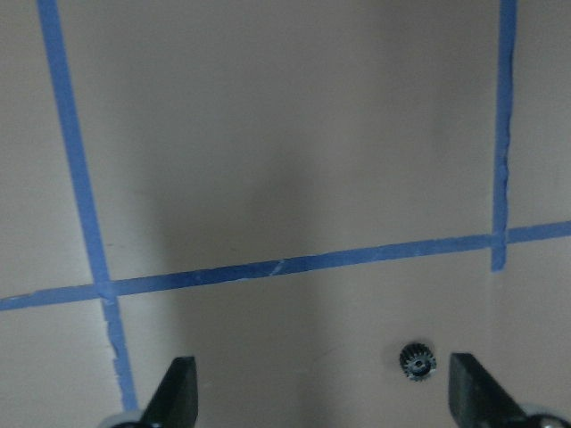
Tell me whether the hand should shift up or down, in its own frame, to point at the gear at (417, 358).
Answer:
Down.
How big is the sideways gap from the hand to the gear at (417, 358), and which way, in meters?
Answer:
0.070 m right.
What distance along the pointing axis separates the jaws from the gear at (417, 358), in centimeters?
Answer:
About 10.3 cm.
